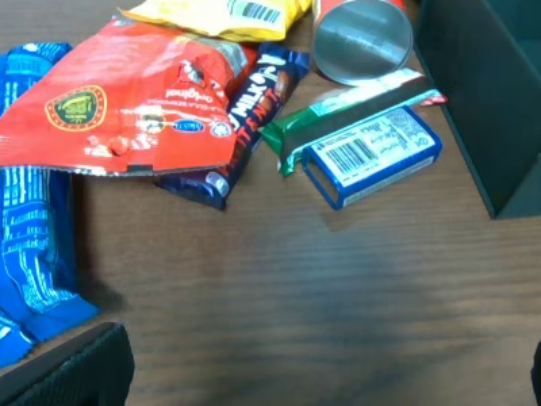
### Suppose a light puff of air blows the can located at (363,29) slightly toward the camera's right. Do the can located at (363,29) and the blue packet located at (20,305) end up further apart or closer together?
a) closer together
b) further apart
b

### Scanning this photo from bottom to top, which do you reach first, the blue packet located at (20,305) or the can located at (363,29)?
a) the blue packet
b) the can
a

### Which thirds line would the red snack bag located at (123,113) have to cross the centre of the frame to reach: left or right?
a) left
b) right
b

### If the picture were gradually cropped from its left side, which of the blue packet located at (20,305) or the can located at (363,29) would survive longer?
a) the can
b) the blue packet
a

### Suppose you skip the blue packet located at (20,305) except when it is farther from the camera than the can located at (363,29). Do you skip the blue packet located at (20,305)?
a) no
b) yes
b

